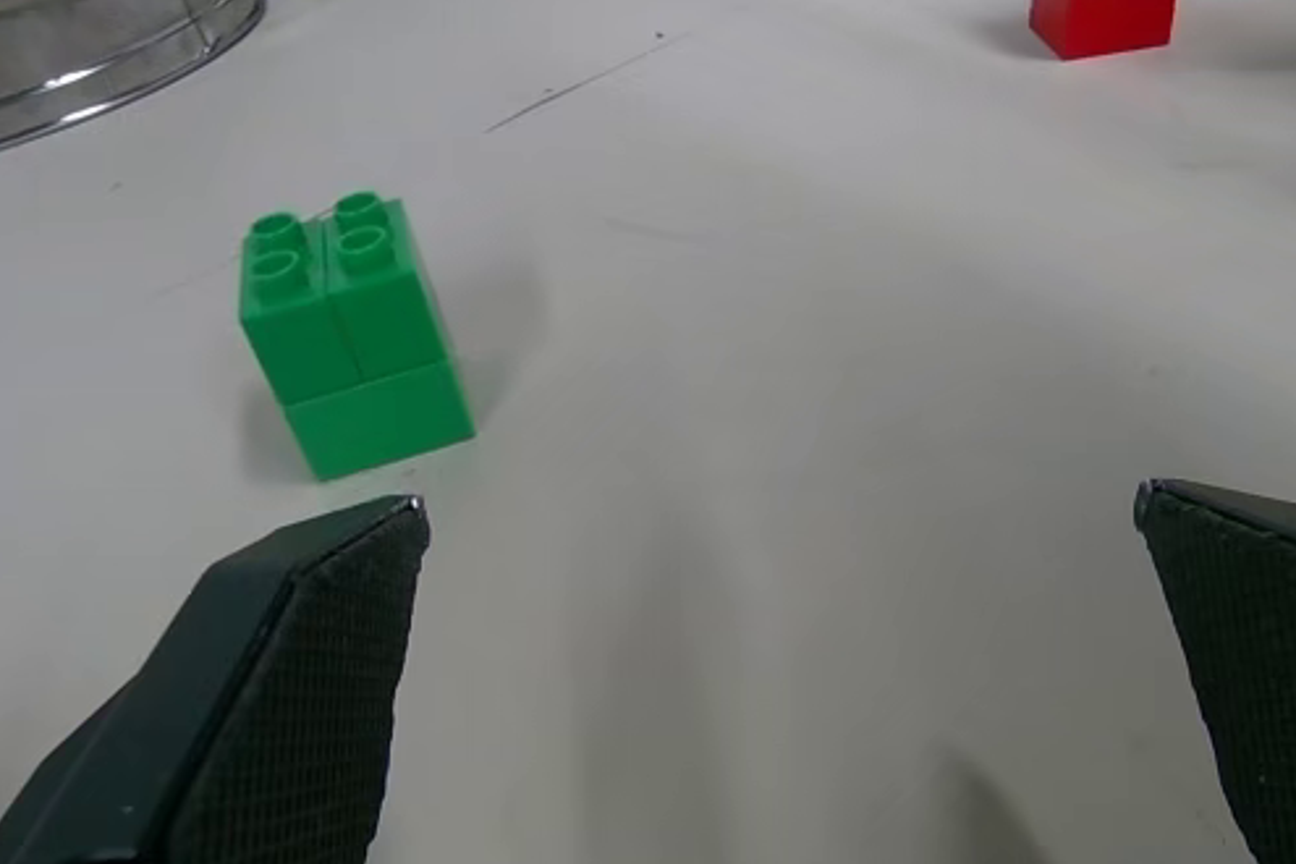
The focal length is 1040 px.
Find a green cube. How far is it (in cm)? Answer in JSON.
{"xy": [407, 414], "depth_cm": 18.5}
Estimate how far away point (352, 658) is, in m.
0.08
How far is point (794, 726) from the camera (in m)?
0.14
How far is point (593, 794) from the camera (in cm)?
13.3
